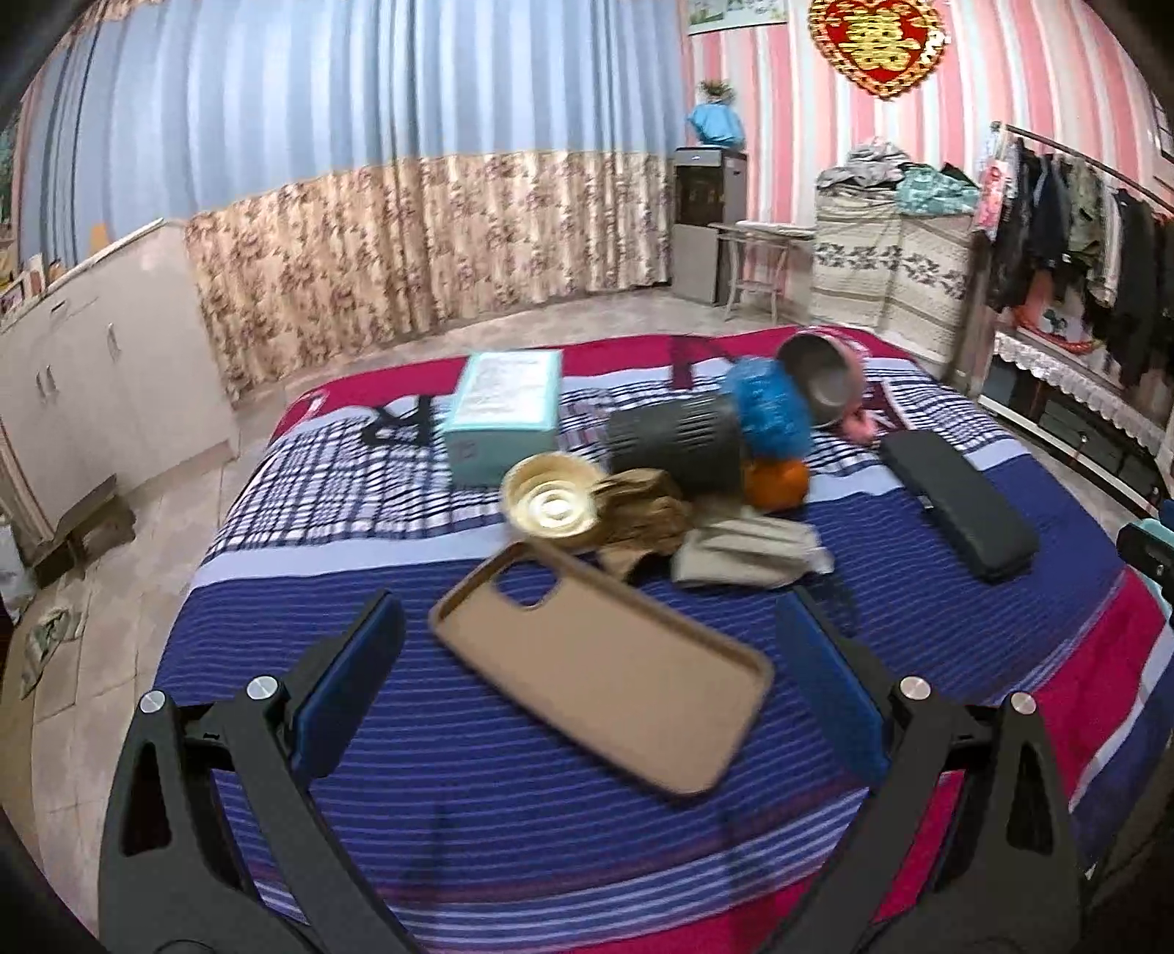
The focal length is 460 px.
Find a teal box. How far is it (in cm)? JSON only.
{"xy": [503, 415], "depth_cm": 27.8}
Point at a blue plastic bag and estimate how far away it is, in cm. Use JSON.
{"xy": [715, 124], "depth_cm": 207.8}
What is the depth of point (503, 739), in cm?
15.7
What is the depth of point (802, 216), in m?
2.162
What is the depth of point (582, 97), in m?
1.969
